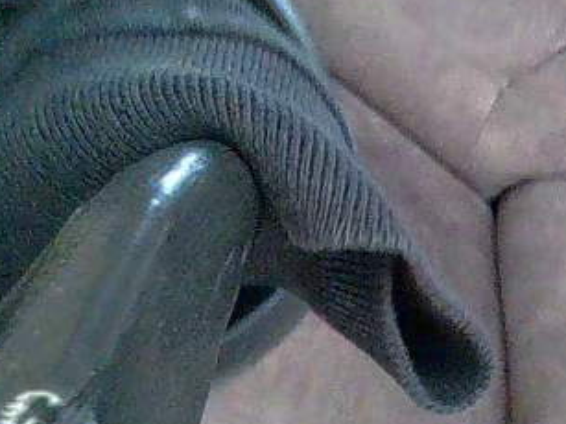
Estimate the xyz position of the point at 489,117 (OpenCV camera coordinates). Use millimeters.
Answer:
(266, -123, 925)

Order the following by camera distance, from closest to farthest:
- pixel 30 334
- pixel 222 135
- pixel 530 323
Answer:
pixel 30 334 < pixel 222 135 < pixel 530 323

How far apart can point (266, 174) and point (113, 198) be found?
29 millimetres

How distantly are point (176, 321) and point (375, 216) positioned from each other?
0.04m

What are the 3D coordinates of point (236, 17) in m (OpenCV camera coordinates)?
(-0.006, -0.029, 0.112)

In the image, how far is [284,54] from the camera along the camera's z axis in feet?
0.35

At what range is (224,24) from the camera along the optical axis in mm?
107

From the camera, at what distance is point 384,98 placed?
932 mm

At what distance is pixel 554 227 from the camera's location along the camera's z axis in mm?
883

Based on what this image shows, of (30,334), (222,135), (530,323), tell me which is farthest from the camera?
(530,323)

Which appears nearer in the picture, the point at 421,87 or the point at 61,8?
the point at 61,8

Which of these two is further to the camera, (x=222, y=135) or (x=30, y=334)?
(x=222, y=135)

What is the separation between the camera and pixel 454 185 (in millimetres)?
950

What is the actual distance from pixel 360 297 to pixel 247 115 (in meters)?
0.03

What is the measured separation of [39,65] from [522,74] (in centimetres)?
87.0

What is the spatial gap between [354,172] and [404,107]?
84.9 centimetres

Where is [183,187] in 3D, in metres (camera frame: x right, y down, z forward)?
(-0.010, -0.003, 0.081)

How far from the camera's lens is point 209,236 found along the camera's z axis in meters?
0.08

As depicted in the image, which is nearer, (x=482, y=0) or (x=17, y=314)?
(x=17, y=314)

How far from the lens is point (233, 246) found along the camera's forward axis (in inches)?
3.67

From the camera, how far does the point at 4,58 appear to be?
5.10 inches

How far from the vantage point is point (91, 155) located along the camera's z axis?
9.8 cm

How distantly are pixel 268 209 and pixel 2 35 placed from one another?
0.182ft
